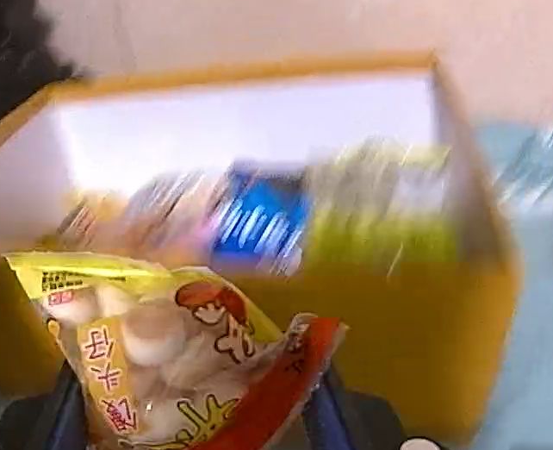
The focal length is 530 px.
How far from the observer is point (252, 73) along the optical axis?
376mm

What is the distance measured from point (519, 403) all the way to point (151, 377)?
0.231m

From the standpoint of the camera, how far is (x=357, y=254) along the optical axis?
0.769ft

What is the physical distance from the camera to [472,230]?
236mm

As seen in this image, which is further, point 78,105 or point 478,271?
point 78,105

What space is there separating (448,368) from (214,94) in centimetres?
27.0

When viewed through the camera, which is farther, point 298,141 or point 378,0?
point 378,0

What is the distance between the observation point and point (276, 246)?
0.979 feet

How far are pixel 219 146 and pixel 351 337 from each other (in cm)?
25.1

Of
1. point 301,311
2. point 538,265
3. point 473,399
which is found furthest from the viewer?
point 538,265

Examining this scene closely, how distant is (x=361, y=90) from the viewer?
1.214ft

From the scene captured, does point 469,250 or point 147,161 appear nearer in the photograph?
point 469,250

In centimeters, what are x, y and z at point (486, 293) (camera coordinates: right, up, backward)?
(7.4, -2.4, -17.5)

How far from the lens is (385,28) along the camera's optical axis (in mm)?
465

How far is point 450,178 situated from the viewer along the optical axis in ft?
0.916

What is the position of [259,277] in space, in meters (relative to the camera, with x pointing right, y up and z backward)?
(-0.006, -0.018, -0.187)

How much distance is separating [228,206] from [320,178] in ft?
0.257

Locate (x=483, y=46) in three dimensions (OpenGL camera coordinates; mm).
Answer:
(197, 162, -448)

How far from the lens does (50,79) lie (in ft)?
1.639

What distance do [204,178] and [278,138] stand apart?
0.068 metres

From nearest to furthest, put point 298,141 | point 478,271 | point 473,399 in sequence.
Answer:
1. point 478,271
2. point 473,399
3. point 298,141

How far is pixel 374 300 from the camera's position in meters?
0.185

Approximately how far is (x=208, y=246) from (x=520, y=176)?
0.291 m
